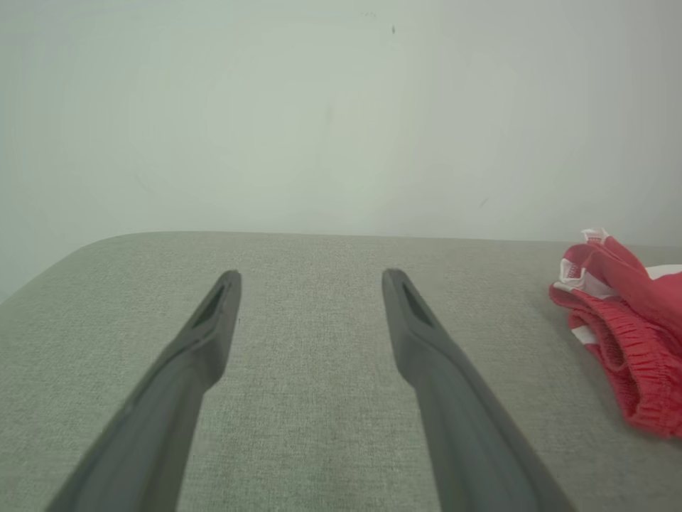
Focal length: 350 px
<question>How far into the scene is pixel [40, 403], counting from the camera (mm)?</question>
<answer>202 millimetres</answer>
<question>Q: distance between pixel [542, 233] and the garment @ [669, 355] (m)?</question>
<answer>0.490 metres</answer>
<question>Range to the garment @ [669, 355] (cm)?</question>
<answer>20.4 centimetres</answer>
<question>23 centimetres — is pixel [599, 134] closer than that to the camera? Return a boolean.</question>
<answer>false</answer>
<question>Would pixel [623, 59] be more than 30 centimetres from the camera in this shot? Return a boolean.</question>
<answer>true</answer>
